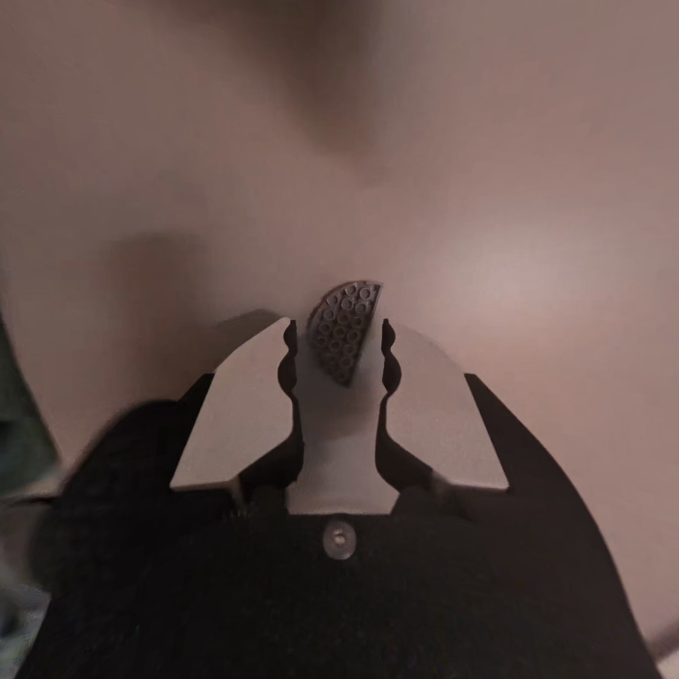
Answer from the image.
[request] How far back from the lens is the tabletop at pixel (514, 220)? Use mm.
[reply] roughly 148 millimetres
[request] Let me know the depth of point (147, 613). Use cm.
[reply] roughly 4.1 centimetres
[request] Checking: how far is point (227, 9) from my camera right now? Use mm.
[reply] roughly 132 millimetres
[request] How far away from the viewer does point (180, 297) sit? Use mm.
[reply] roughly 164 millimetres
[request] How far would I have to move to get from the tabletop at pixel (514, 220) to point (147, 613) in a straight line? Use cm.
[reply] roughly 18.9 centimetres
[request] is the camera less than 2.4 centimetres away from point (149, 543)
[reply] no
